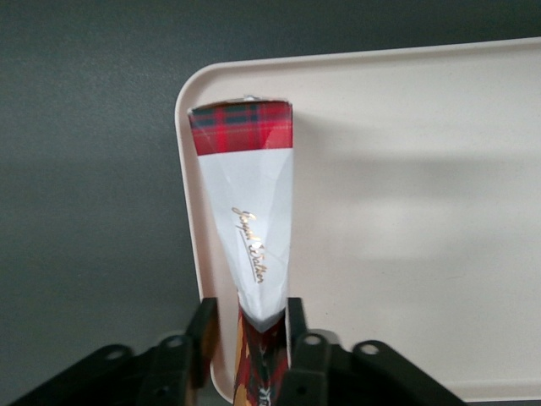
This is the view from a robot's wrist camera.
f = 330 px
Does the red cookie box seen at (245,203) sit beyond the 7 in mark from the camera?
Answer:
Nope
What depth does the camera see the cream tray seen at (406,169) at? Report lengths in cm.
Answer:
Roughly 22.7 cm
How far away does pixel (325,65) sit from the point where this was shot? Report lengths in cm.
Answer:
Roughly 21.2 cm
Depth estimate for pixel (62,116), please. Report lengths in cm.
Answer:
Roughly 22.4 cm
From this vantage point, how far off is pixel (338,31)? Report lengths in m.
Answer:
Roughly 0.209 m
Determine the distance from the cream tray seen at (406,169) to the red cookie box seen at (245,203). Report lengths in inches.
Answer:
Roughly 5.8 in
